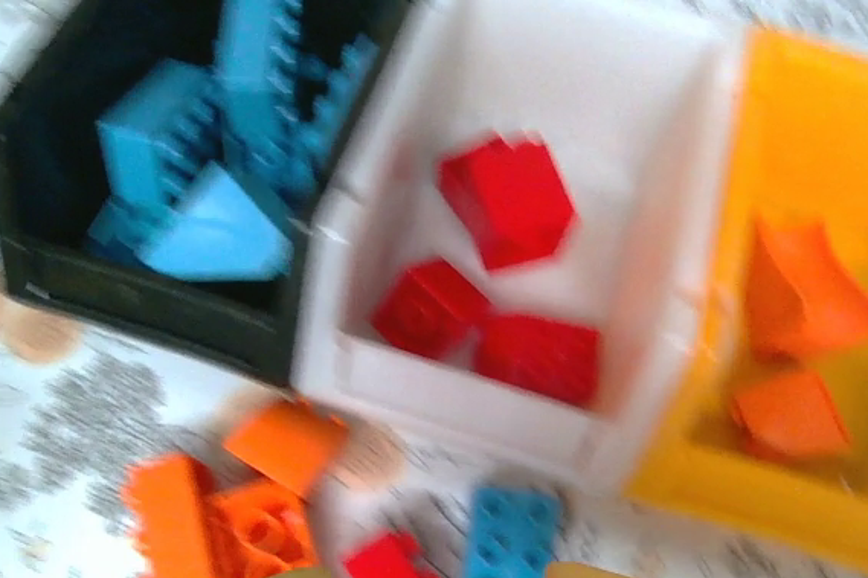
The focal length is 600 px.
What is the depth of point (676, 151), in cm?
23.8
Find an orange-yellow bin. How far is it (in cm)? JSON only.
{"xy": [827, 121], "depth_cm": 24.3}
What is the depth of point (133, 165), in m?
0.226
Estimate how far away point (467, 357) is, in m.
0.253
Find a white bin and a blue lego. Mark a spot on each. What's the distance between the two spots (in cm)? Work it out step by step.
White bin: at (627, 84), depth: about 25.5 cm
Blue lego: at (514, 522), depth: about 21.5 cm
Gap across the image: about 18.6 cm
Depth gap = 25.5 - 21.5 = 4.0 cm
Total distance = sqrt(gap across the image^2 + depth gap^2) = sqrt(18.6^2 + 4.0^2) = 19.0 cm
